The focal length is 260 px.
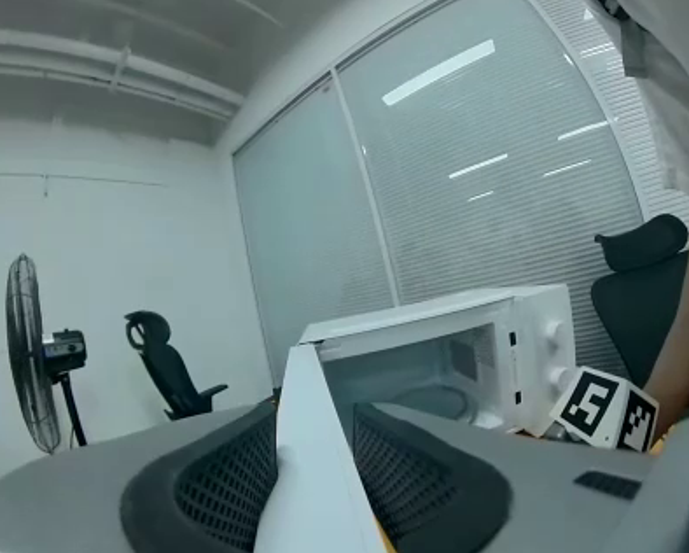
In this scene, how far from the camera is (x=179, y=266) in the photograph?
1.605m

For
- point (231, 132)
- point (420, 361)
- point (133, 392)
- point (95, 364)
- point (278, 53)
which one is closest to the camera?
point (420, 361)

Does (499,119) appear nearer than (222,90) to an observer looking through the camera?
Yes

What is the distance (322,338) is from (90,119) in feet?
7.696

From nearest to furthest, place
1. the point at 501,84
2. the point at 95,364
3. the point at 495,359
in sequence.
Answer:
1. the point at 495,359
2. the point at 501,84
3. the point at 95,364

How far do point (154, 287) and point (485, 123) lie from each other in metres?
2.014

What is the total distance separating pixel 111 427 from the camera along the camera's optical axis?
3.460 feet

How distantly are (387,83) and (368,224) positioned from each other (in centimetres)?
75.1

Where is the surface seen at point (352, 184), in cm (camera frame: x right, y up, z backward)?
(4.6, 48.1, -134.3)

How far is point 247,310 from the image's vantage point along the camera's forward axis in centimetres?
189.0

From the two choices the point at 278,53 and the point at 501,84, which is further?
the point at 278,53

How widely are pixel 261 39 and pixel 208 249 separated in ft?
5.871

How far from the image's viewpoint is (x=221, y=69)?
1.954 metres

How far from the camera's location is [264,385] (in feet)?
6.039

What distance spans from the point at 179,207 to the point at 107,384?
1.293 m

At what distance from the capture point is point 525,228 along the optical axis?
93.4 centimetres

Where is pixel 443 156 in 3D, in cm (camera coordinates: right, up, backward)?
(44.1, 52.3, -108.4)

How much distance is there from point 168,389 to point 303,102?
1.808 meters

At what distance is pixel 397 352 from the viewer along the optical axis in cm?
62.2

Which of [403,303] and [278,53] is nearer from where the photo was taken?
[403,303]

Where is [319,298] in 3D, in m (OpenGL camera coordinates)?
(-0.145, -0.127, -1.516)

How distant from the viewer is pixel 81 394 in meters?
0.984

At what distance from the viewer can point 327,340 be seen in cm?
37.7
